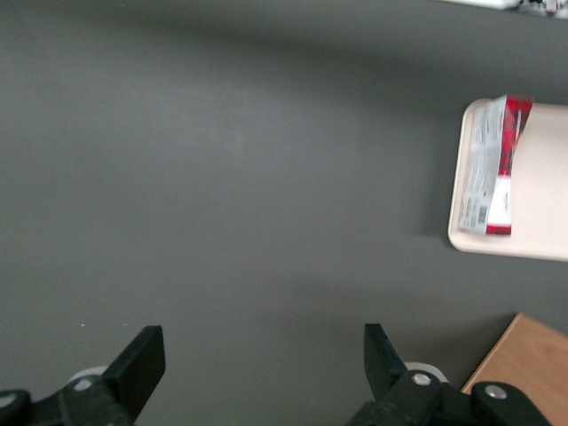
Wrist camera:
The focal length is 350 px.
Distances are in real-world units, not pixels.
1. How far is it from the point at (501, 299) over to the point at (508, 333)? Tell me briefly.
Somewhere around 6.1 cm.
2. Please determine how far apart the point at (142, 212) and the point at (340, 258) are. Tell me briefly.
I get 37.4 cm.
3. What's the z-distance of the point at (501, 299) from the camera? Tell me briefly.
Its depth is about 63.6 cm.
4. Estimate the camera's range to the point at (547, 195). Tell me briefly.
The depth is 61.7 cm.
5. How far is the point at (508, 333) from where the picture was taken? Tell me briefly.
Looks like 62.9 cm.
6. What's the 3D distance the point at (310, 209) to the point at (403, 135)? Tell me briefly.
About 21.3 cm.
